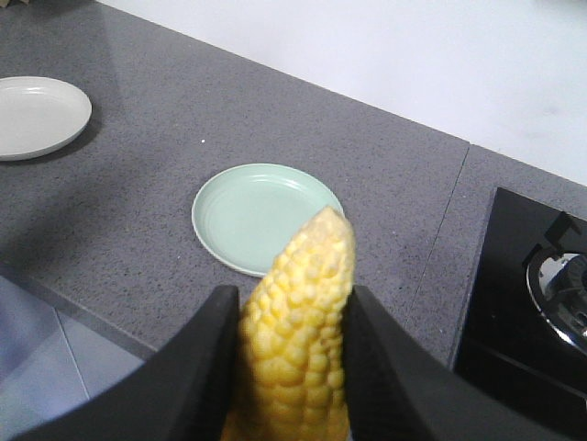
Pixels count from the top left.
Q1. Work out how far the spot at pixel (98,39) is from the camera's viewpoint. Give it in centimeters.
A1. ~89.4 cm

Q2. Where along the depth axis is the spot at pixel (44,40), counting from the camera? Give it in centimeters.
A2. ~86.2 cm

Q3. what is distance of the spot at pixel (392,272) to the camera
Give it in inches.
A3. ~22.8 in

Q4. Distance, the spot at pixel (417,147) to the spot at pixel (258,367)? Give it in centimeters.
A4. ~75.5 cm

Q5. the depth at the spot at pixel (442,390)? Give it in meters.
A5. ~0.071 m

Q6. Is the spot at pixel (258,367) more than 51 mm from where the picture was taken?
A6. yep

